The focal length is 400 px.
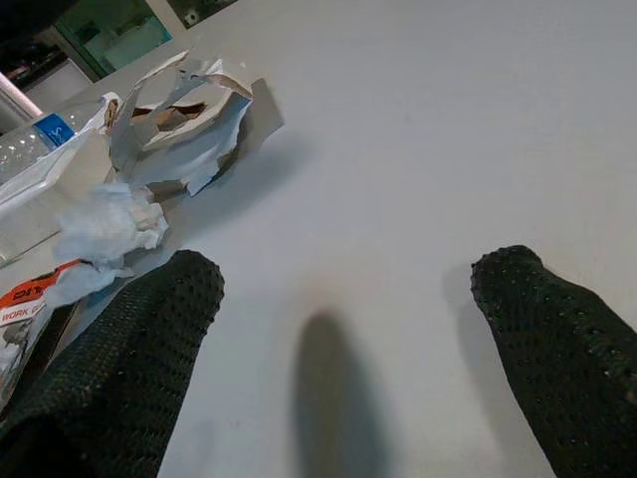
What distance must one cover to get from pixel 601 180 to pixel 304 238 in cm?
10.4

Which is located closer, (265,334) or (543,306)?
(543,306)

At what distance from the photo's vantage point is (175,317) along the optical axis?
0.077 meters

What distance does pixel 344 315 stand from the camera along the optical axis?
0.425ft

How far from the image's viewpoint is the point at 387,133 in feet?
0.621

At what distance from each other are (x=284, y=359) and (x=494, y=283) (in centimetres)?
7.0

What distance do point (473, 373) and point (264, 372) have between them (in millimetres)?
64

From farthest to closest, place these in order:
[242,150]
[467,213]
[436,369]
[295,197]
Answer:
[242,150]
[295,197]
[467,213]
[436,369]

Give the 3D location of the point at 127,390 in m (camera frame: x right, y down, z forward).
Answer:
(-0.029, 0.024, 0.061)

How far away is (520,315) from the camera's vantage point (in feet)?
0.261

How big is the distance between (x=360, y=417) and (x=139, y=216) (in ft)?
0.519

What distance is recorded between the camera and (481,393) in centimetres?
9.5

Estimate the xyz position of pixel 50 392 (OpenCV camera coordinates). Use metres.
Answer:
(-0.037, 0.022, 0.055)

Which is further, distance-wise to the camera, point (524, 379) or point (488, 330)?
point (488, 330)

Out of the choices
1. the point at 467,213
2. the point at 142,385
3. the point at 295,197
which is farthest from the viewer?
the point at 295,197

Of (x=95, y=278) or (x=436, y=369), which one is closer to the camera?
(x=436, y=369)

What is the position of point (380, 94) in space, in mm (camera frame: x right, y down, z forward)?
(34, -77, 218)

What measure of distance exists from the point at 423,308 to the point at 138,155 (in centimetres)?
21.7

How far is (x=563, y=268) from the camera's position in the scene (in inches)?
4.31

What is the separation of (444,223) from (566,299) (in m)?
0.069

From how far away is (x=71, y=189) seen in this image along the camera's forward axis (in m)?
0.308

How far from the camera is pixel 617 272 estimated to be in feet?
0.335

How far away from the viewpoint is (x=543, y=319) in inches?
2.83
